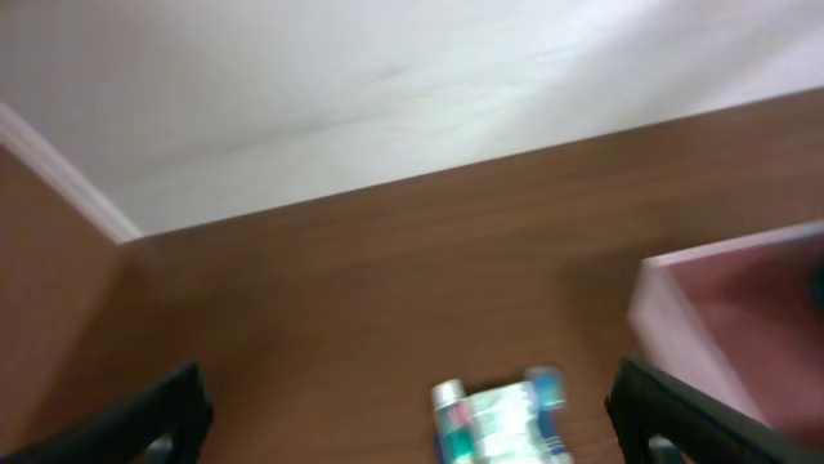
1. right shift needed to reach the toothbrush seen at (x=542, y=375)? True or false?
true
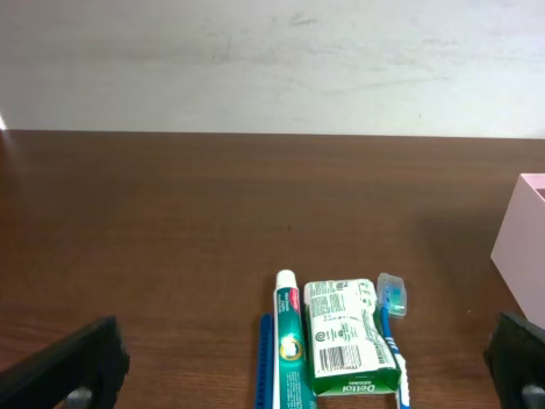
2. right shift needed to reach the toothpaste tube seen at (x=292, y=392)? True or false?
false
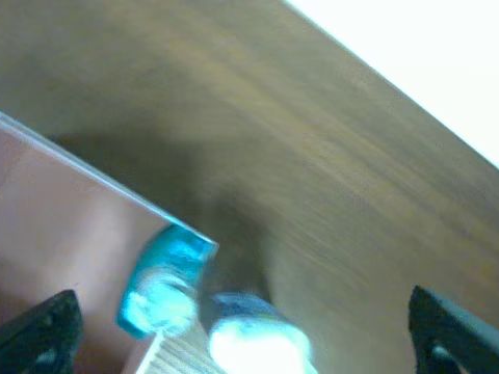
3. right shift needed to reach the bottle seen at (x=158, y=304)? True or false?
false
